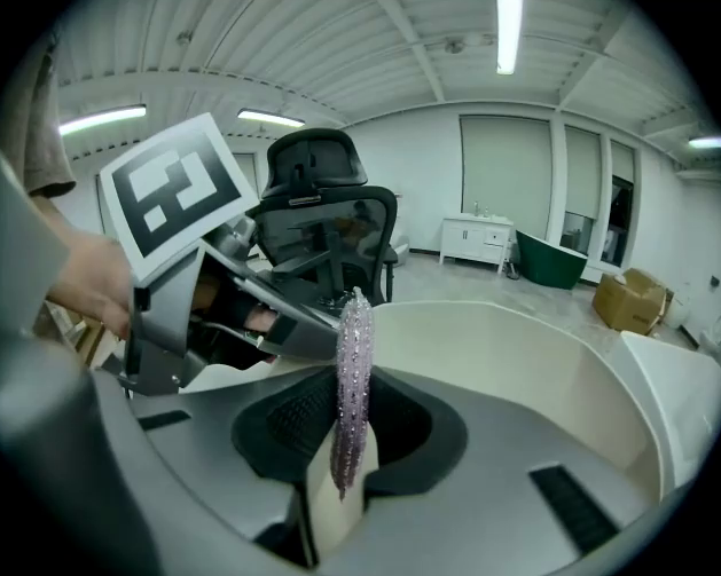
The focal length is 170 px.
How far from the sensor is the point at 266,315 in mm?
94

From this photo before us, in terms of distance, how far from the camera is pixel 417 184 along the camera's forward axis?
8.688ft

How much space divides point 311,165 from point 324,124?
3.90 m

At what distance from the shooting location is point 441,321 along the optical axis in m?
0.18

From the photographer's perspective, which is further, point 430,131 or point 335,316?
point 430,131

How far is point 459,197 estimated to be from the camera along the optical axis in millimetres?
2423

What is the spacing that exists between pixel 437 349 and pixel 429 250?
3.15 m

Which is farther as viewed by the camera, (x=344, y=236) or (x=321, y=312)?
(x=344, y=236)

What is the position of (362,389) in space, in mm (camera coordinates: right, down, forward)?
(2, 57, 90)

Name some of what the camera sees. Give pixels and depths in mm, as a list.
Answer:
- purple scrubber (352, 371): 90 mm

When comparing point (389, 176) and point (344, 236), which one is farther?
point (389, 176)

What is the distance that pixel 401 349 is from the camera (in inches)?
7.50

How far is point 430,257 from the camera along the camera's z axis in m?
2.92

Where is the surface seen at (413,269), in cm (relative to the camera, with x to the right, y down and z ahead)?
(77.5, -26.7, 247.9)

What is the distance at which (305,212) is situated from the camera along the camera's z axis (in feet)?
1.54

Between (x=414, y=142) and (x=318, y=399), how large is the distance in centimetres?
353.0

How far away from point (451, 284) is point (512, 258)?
133.8 cm

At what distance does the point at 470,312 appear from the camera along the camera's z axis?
0.18m
